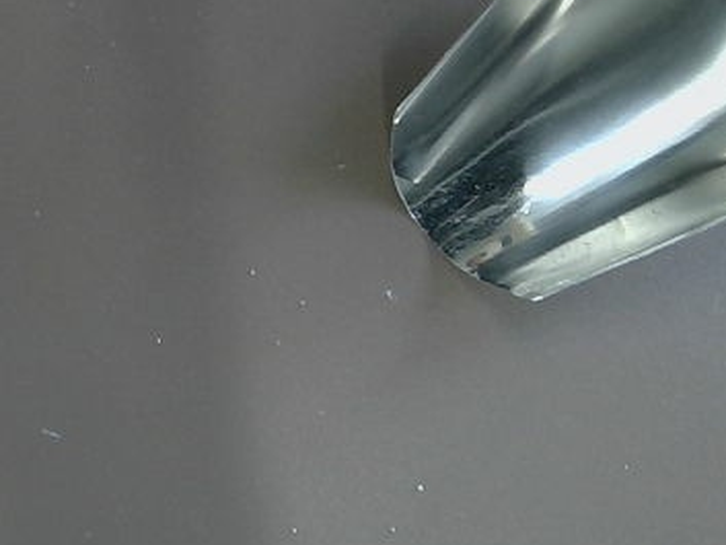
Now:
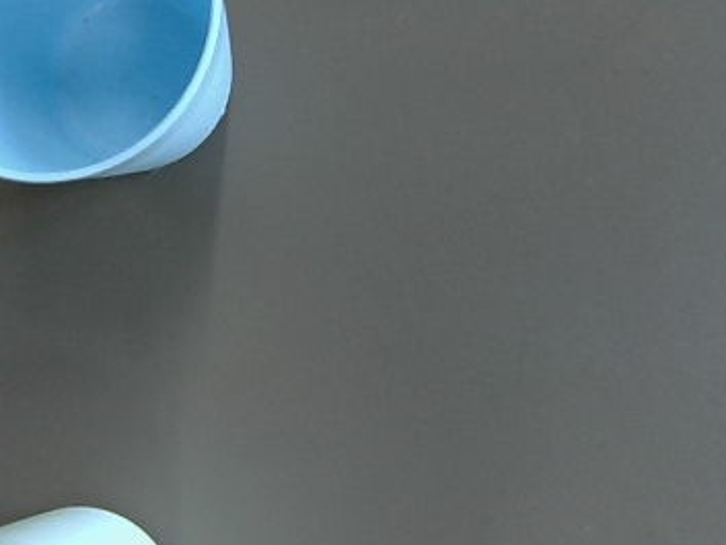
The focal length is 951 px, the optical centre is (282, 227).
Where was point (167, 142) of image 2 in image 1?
out of view
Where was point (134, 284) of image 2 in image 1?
out of view
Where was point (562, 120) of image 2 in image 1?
out of view
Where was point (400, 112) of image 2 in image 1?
out of view
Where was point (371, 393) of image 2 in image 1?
out of view
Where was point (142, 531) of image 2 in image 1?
out of view
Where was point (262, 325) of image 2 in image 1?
out of view
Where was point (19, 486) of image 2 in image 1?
out of view
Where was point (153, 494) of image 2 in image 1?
out of view
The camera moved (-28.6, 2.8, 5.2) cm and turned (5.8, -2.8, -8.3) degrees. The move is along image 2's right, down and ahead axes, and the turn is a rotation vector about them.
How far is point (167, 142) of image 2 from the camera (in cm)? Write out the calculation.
Same point in image 1: out of view, so can't triangulate
Estimated depth ~ 22.2 cm
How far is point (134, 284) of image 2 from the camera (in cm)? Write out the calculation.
Same point in image 1: out of view, so can't triangulate
Estimated depth ~ 28.2 cm
